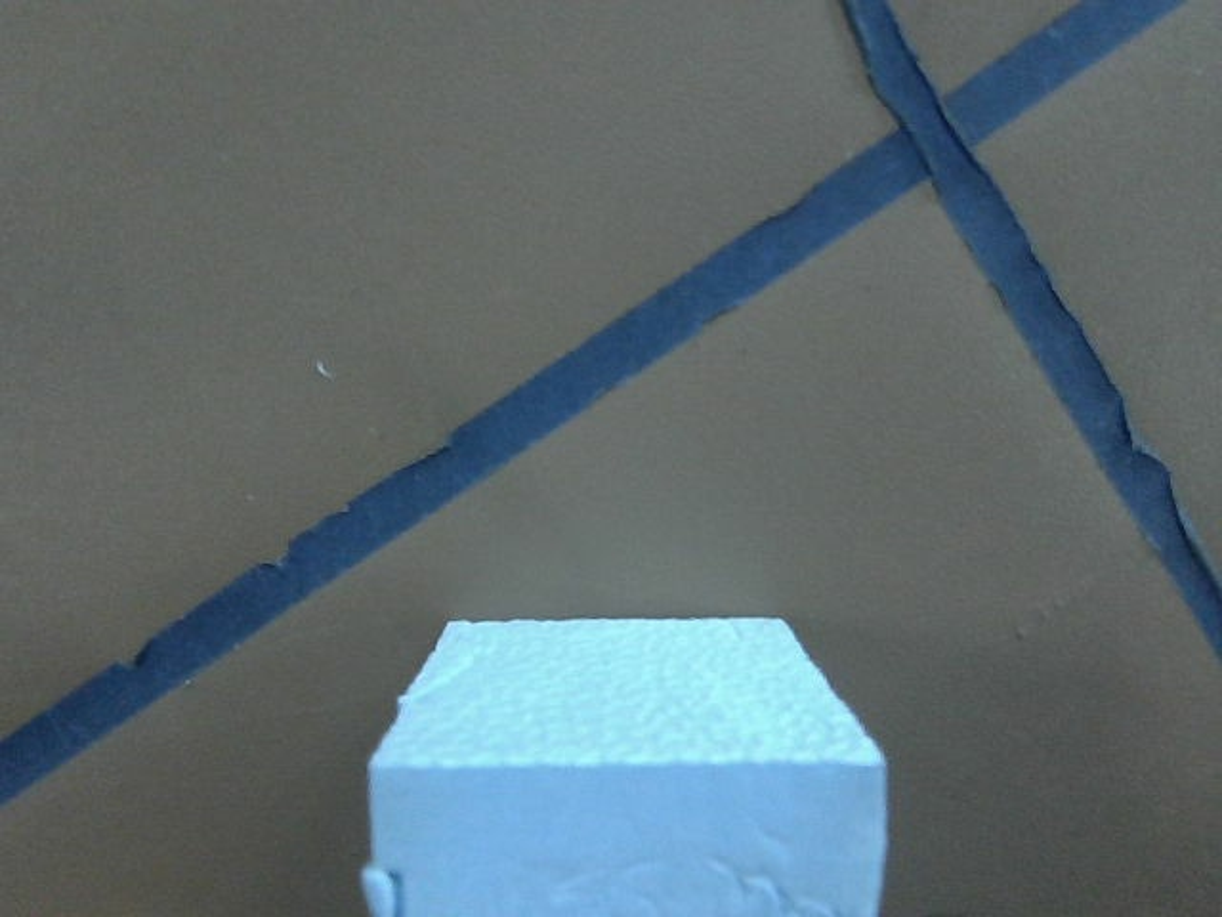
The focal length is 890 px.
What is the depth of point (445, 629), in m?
0.153
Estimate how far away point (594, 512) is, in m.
0.155
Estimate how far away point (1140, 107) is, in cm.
15.0
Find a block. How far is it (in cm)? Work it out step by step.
Location: (569, 768)
Endpoints: (371, 767), (884, 767)
Apparent span = 884 - 371 = 513 px
Physical span ~ 5.8 cm
Distance = focal length * physical span / apparent span = 890 * 5.8 / 513 = 10.1 cm
